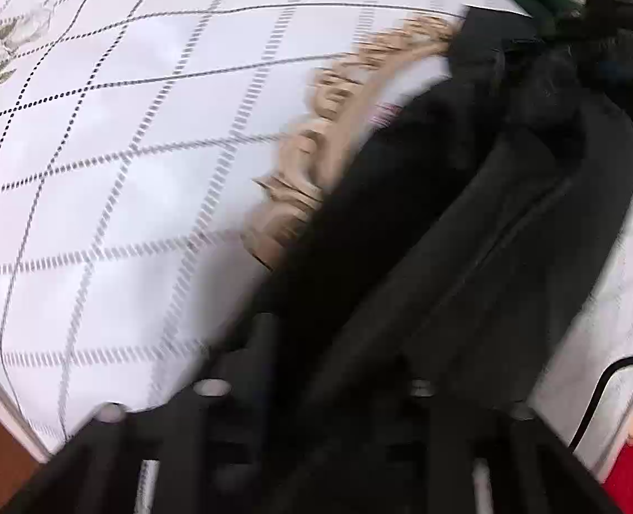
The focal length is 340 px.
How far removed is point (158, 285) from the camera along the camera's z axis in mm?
158

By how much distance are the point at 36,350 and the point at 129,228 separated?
95 millimetres

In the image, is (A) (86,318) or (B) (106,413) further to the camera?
(A) (86,318)

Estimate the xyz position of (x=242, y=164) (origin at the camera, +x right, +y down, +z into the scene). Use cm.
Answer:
(-3.9, -4.8, 17.0)

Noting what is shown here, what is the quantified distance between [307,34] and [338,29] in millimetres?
23

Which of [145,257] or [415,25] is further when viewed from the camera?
[415,25]

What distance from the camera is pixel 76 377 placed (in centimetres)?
14.3

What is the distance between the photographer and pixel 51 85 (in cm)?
14.3

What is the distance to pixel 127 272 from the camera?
0.510 feet

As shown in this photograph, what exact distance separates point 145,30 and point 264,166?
12.4 centimetres

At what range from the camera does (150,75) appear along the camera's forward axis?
0.159 meters

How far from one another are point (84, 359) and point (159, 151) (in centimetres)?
12.1

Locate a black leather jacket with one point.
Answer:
(445, 223)

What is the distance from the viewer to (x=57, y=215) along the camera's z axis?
0.481ft

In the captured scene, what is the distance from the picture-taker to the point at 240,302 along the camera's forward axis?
0.164m

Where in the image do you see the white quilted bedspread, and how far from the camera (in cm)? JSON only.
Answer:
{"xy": [111, 106], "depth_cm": 15.4}

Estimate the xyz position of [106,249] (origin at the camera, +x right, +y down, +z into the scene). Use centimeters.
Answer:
(-11.0, -0.2, 15.3)

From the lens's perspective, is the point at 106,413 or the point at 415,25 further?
the point at 415,25

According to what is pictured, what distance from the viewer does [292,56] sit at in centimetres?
17.7
